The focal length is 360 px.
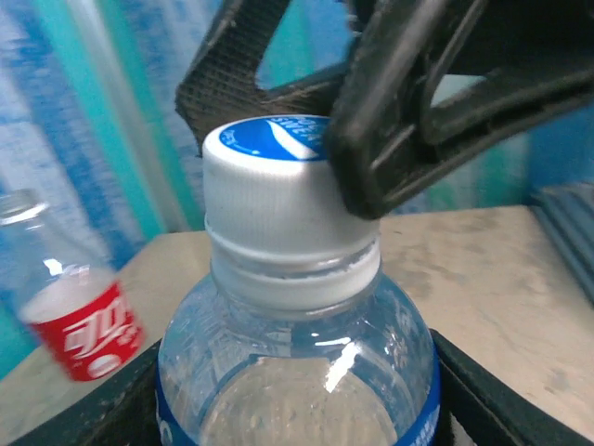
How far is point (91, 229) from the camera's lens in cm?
65.0

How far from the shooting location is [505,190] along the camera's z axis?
62.9 cm

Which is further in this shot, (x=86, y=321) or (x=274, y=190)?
(x=86, y=321)

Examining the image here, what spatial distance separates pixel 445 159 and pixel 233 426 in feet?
0.19

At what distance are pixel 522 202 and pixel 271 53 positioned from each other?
0.51 metres

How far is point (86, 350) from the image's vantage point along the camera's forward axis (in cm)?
27.6

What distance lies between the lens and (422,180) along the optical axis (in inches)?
2.40

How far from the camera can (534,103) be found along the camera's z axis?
7.3 centimetres

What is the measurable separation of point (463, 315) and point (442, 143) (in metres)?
0.39

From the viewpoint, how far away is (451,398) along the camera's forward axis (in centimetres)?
6.0

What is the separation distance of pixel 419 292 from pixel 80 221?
0.57 m

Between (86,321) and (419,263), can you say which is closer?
(86,321)

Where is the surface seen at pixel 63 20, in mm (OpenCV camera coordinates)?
(-412, -354, 627)

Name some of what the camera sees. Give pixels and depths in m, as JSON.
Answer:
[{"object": "blue-label bottle", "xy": [297, 371], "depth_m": 0.061}]

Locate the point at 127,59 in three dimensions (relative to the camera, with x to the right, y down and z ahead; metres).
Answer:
(-0.328, -0.313, 0.689)

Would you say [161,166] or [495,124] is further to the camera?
[161,166]

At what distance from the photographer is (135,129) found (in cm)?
73.8

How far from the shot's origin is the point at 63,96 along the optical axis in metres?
0.62
